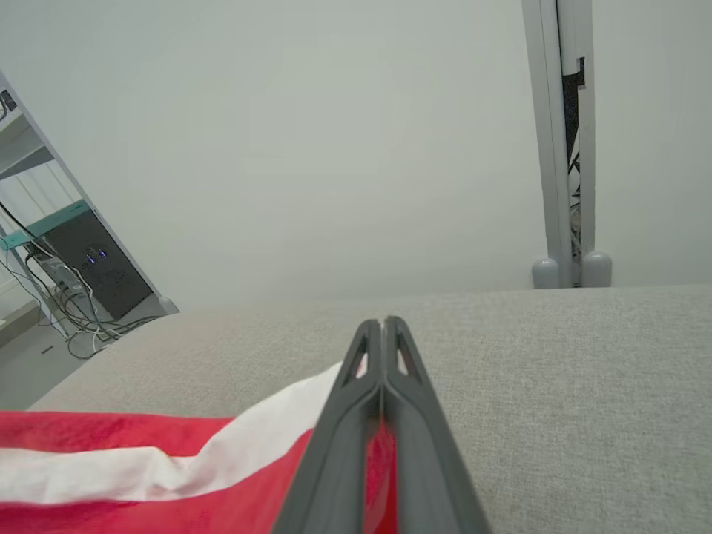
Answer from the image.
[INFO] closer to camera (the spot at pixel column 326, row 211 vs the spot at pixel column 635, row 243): the spot at pixel column 635, row 243
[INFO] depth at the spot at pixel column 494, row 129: 50.6 cm
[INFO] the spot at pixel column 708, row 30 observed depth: 36.8 cm
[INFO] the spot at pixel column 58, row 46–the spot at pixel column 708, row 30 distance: 99.1 cm
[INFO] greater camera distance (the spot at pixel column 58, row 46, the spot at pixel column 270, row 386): the spot at pixel column 58, row 46
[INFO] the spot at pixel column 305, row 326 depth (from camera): 39.1 cm
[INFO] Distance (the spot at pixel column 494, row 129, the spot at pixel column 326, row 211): 31.1 cm
